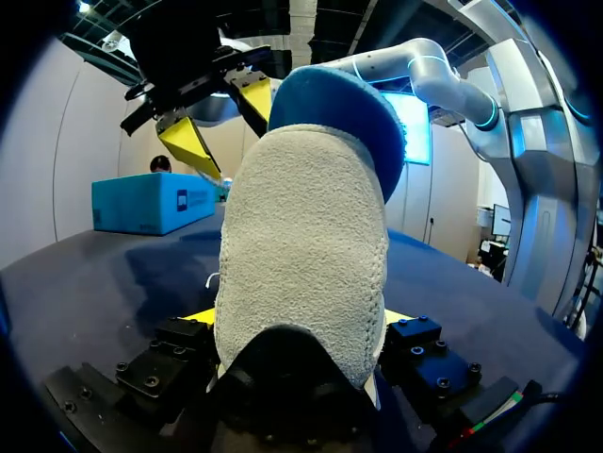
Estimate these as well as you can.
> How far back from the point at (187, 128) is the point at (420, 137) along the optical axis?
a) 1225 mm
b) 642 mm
a
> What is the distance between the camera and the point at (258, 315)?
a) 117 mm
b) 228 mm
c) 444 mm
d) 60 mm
d
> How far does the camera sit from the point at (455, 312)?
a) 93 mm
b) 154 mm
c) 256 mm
b
